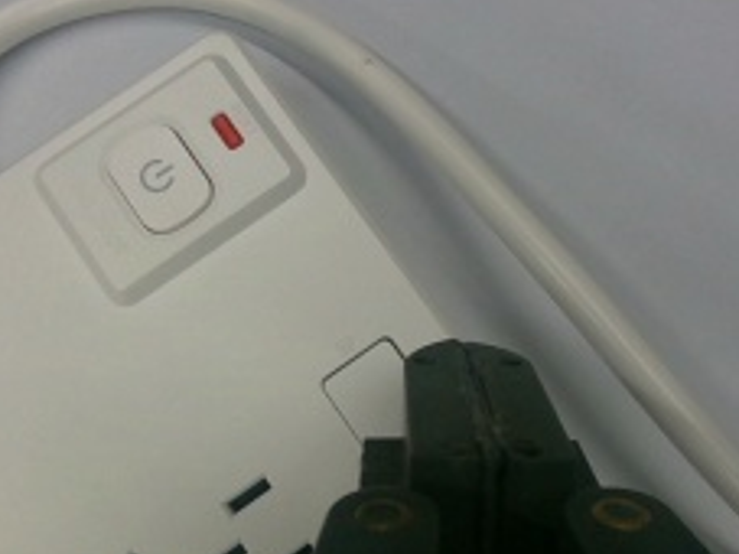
Q: Give your best guess for how wide the rounded square power button is.
A: 1.3 centimetres.
